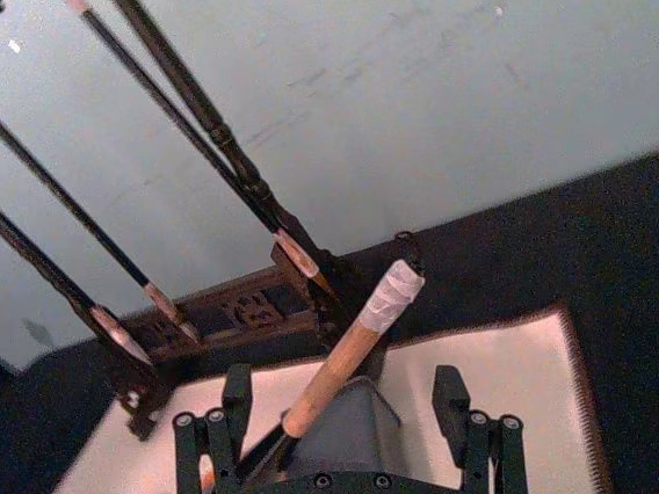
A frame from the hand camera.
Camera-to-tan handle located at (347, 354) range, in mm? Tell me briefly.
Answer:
206 mm or so.
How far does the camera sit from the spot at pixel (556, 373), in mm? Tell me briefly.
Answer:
Close to 265 mm.
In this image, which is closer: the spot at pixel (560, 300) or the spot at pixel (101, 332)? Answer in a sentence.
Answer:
That's the spot at pixel (560, 300).
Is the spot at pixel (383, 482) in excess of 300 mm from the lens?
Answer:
No.
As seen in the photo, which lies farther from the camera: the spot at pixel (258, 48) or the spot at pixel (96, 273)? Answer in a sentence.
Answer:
The spot at pixel (96, 273), it's more distant.
